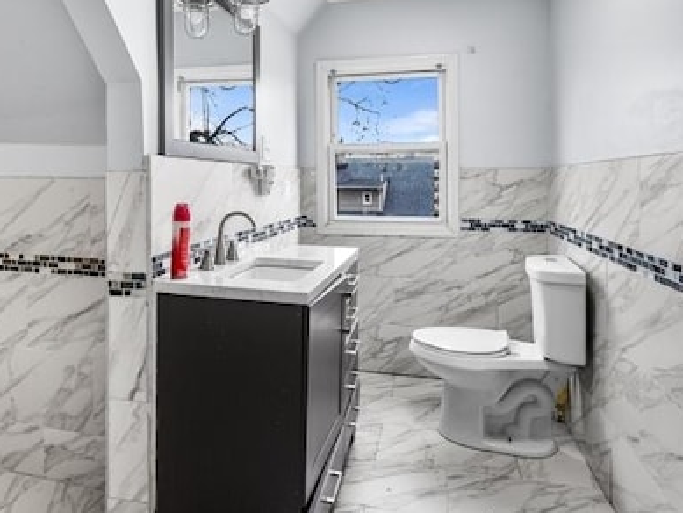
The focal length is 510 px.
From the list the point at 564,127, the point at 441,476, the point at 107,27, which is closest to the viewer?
the point at 107,27

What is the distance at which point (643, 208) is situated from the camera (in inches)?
66.0

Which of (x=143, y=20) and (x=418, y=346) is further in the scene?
(x=418, y=346)

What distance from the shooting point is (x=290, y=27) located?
305 cm

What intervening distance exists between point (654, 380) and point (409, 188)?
77.1 inches

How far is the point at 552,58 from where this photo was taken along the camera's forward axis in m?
2.93

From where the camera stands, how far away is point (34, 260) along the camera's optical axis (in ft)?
6.74

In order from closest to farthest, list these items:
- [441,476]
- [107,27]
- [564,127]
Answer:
[107,27], [441,476], [564,127]

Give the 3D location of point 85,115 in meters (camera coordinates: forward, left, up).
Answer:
(1.83, 0.95, 0.53)

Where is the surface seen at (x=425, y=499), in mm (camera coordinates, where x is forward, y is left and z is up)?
(2105, -328, -949)

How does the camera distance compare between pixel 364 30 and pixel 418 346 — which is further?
pixel 364 30

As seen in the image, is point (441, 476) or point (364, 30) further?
point (364, 30)

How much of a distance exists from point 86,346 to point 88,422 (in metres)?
0.30

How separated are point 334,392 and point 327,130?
193 centimetres

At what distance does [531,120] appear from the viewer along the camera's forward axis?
308 centimetres

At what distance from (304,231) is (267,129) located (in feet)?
2.87

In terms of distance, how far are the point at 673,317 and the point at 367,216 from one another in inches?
82.7

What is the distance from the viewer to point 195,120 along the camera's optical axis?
1.92 m

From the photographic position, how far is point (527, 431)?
99.5 inches

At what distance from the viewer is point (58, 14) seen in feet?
5.20

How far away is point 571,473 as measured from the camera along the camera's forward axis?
2.31m

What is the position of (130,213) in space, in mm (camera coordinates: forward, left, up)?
(1598, 671, 140)

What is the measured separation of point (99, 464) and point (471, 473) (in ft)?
5.09
